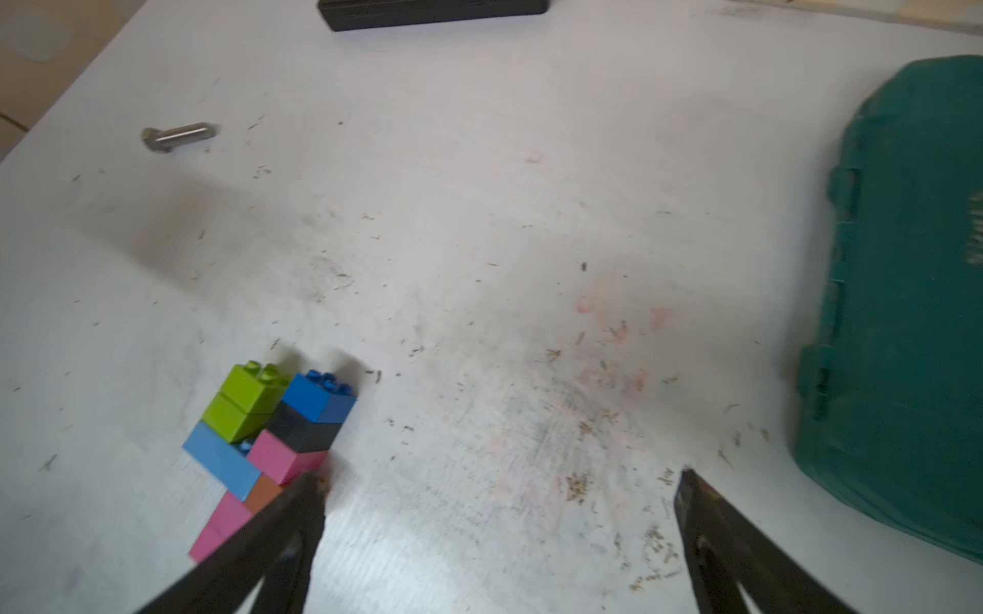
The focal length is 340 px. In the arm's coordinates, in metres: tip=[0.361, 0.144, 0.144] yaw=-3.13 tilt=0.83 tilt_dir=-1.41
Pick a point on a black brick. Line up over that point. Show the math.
Black brick: pixel (300, 428)
Where the gripper would land: (533, 461)
Offset right in the picture ≈ -0.149 m
Offset up in the picture ≈ 0.018 m
Picture right, in the arm's axes = (cos(yaw), sin(yaw)) = (cos(-3.13), sin(-3.13)) = (-1.000, -0.012)
Picture up, in the arm's axes = (-sin(yaw), cos(yaw)) = (0.012, -1.000)
Move = offset right · picture right + offset up · picture up = -0.149 · (-1.000, -0.012) + 0.018 · (0.012, -1.000) = (0.149, -0.016) m
Goal = tip + move = (0.361, 0.144) + (0.149, -0.016) = (0.510, 0.128) m
Length of the move = √(0.149² + (-0.016)²) = 0.150 m
Lined up to begin with (within 0.02 m)? 0.150 ≥ 0.02, so no
